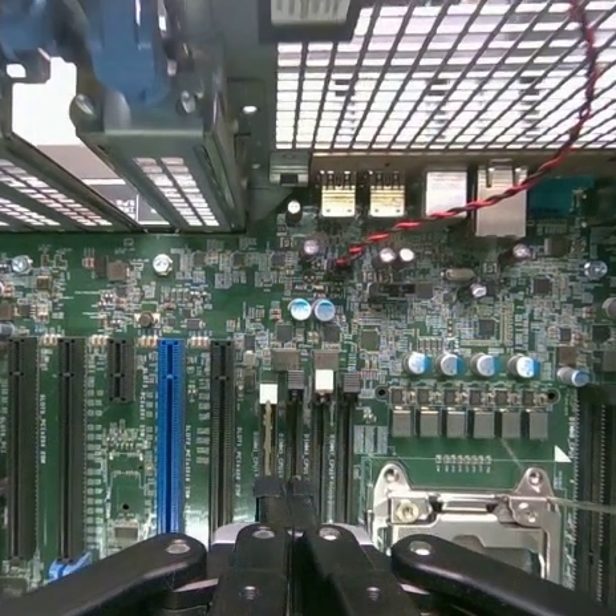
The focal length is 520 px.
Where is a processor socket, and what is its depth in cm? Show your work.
Position in the image: (462, 511)
Endpoints: (374, 493), (561, 527)
Span in pixels = sqrt((561 - 374)**2 + (527 - 493)**2) = 190 px
Physical span ~ 7.4 cm
Distance from the camera = focal length * physical span / span in pixels = 520 * 7.4 / 190 = 20.3 cm
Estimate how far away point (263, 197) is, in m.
0.205
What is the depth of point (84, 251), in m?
0.214
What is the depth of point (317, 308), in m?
0.202
